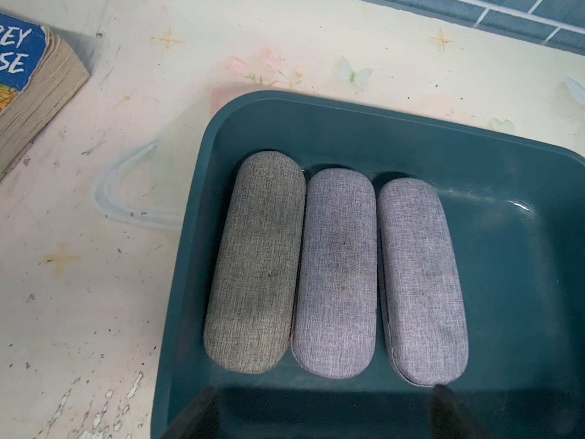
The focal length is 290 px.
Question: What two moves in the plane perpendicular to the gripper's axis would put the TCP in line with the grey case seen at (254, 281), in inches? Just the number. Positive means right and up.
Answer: (-2.0, -1.7)

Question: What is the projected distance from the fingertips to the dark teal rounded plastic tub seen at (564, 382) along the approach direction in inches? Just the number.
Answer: 4.3

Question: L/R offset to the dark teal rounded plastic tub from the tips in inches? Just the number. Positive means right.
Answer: +8.4

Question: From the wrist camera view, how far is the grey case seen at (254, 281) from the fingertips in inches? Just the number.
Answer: 4.9

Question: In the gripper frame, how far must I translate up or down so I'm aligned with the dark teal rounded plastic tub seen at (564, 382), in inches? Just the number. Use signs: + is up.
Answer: -5.9

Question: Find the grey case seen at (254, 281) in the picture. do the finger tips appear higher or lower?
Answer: lower

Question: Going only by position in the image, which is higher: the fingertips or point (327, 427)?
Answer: the fingertips

